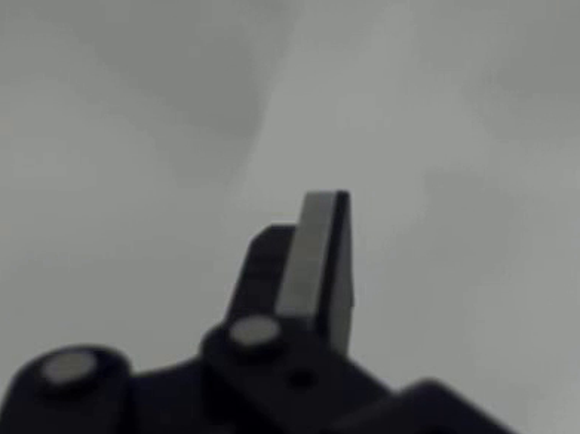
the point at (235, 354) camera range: 11.4 cm
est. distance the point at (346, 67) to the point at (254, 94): 1.7 cm
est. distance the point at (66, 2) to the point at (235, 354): 7.4 cm
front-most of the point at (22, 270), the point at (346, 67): the point at (346, 67)
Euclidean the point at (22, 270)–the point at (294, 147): 6.6 cm
